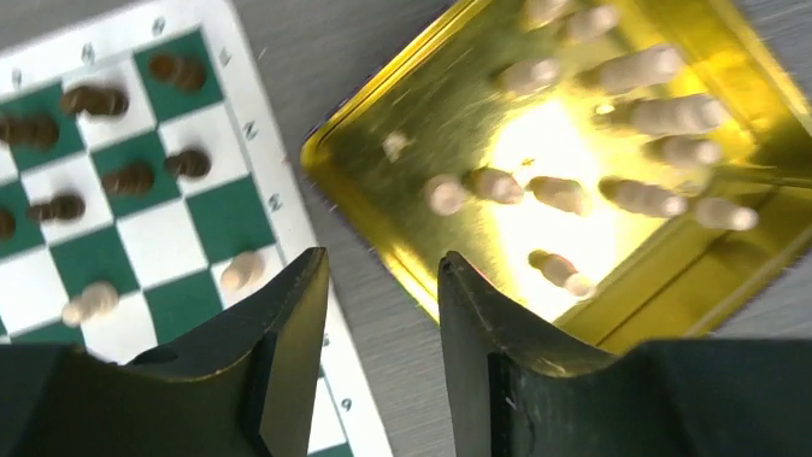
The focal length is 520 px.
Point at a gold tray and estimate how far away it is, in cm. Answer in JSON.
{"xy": [348, 173], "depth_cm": 25.4}
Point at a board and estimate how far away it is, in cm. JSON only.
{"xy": [223, 217], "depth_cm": 25.8}
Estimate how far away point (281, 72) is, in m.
0.252
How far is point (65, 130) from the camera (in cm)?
25.4
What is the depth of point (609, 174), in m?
0.255
